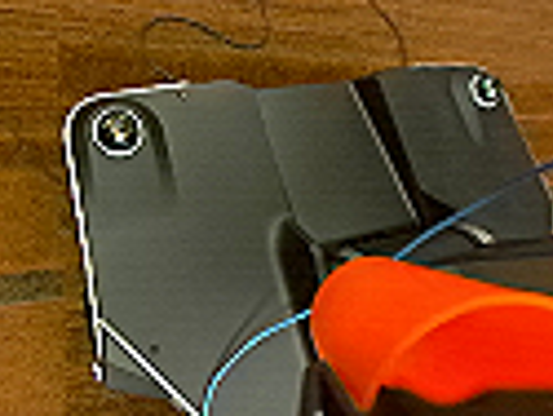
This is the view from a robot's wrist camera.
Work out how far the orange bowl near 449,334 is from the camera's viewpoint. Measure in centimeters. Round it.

16

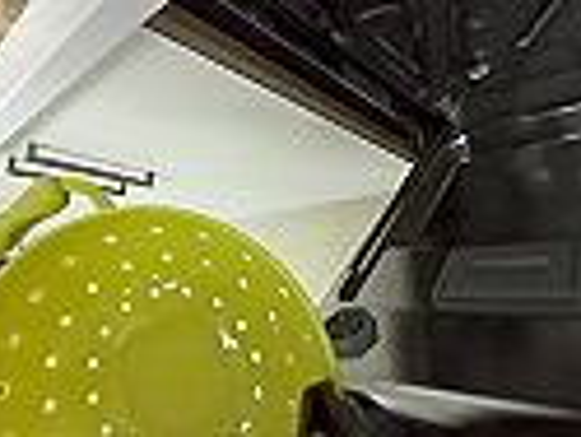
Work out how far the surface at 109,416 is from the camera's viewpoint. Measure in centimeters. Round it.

17

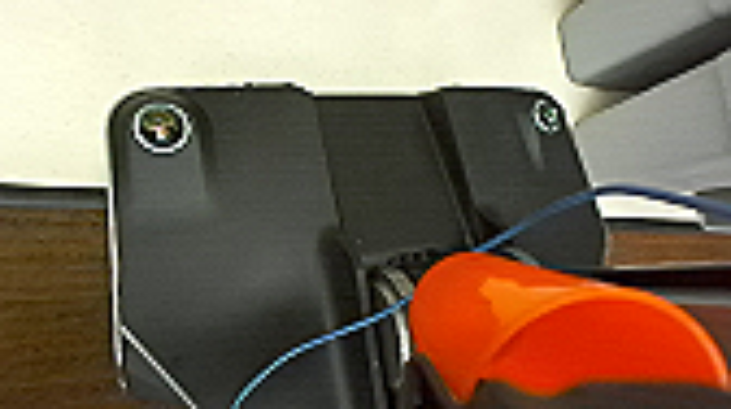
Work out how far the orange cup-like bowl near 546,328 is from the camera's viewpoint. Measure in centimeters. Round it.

18

